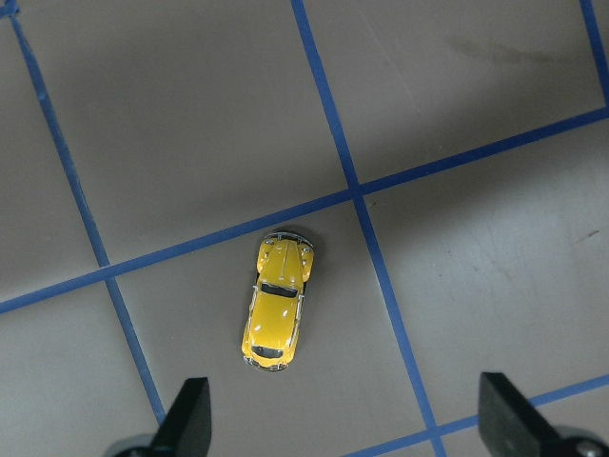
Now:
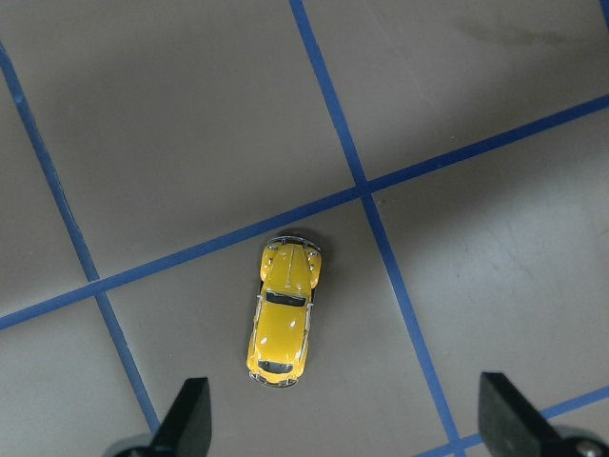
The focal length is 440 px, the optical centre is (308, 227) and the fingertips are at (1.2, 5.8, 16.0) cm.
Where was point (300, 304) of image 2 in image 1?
[292, 295]
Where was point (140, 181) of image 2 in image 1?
[150, 176]
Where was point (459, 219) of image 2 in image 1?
[443, 223]
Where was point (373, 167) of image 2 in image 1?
[365, 171]
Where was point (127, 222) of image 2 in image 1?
[136, 214]
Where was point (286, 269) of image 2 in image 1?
[281, 263]
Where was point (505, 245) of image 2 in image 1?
[486, 249]
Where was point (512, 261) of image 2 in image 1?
[491, 264]
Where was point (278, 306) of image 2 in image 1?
[272, 296]
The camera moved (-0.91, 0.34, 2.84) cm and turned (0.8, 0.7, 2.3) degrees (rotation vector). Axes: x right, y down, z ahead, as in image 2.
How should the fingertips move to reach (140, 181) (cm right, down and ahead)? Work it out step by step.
Match in image 1: (150, 176)
Lens distortion: small
Without the rotation = (150, 176) rotated by (-0.8, -0.7, -2.3) degrees = (142, 189)
Shift in y = 189 - 181 = 8 px, too small to triangulate
Estimated depth ≈ 34.7 cm
Right of the camera = (x - centre x) * depth / focal length = (140 - 308) * 34.7 / 440 = -13.2 cm
Down from the camera = (y - centre y) * depth / focal length = (181 - 227) * 34.7 / 440 = -3.6 cm
Offset = (right, down, depth) - fingertips = (-13.2, -3.6, 34.7) - (1.2, 5.8, 16.0) = (-14.4, -9.4, 18.7) cm
Would the fingertips close on that exact spot? no
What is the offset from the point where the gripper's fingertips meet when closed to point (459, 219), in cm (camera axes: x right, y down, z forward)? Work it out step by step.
Match in image 1: (443, 223)
Lens distortion: small
Without the rotation = (443, 223) rotated by (-0.8, -0.7, -2.3) degrees = (437, 224)
Shift in x = 437 - 459 = -22 px
Pixels from centre = 437 - 308 = 129 px
Depth = (focal length * move right - pixels from centre * move ahead) / shift = (440 * (-0.91) - 129 * 2.84) / (-22) = (-400.4 - 366.36) / (-22) = -766.76 / (-22) = 34.9 cm
Right of the camera = (x - centre x) * depth / focal length = (459 - 308) * 34.9 / 440 = 12.0 cm
Down from the camera = (y - centre y) * depth / focal length = (219 - 227) * 34.9 / 440 = -0.6 cm
Offset = (right, down, depth) - fingertips = (12.0, -0.6, 34.9) - (1.2, 5.8, 16.0) = (10.8, -6.4, 18.9) cm
Would the fingertips close on that exact spot? no
